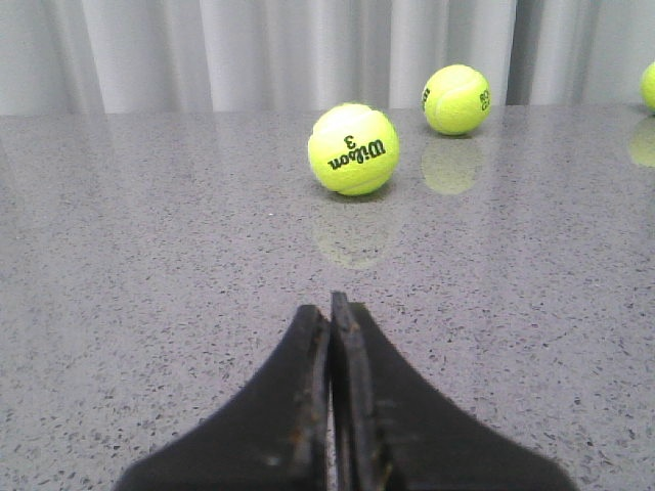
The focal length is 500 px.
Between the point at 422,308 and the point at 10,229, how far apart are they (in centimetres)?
29.9

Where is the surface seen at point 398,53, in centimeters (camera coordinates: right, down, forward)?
(8.7, -20.9, 62.2)

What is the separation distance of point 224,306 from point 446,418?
206 mm

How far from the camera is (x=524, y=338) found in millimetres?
232

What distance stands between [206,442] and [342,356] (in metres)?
0.040

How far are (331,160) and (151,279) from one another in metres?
0.147

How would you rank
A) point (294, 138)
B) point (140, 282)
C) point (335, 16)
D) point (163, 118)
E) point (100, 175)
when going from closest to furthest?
point (140, 282) → point (100, 175) → point (294, 138) → point (335, 16) → point (163, 118)

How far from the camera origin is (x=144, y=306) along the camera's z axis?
268 millimetres

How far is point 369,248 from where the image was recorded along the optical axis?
31.5 cm

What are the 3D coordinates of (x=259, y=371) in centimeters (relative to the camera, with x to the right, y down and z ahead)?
(-1.2, 2.6, 8.9)

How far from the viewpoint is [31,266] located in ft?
1.027

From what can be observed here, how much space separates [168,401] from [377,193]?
23.2 cm

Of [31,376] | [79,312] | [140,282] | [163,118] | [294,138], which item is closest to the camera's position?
[31,376]

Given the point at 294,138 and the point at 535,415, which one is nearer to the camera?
the point at 535,415

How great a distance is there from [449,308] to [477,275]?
3.7cm

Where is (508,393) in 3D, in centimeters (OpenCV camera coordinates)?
(7.2, 6.8, 20.3)

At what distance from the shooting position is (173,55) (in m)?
0.663

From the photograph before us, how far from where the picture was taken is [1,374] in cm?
22.5

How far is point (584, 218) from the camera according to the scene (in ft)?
1.110

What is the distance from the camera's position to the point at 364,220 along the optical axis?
0.351 meters

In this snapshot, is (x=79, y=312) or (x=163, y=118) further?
(x=163, y=118)

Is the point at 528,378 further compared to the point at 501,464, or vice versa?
the point at 528,378

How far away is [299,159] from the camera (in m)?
0.479
